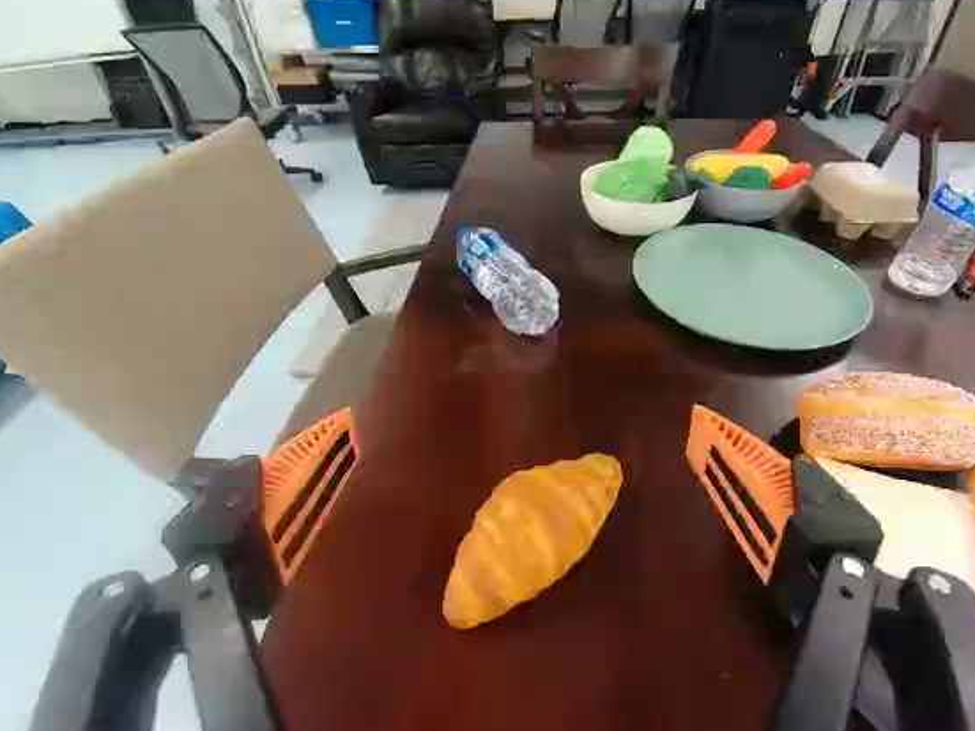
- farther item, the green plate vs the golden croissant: the green plate
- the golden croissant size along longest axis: 140 mm
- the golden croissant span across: 62 mm
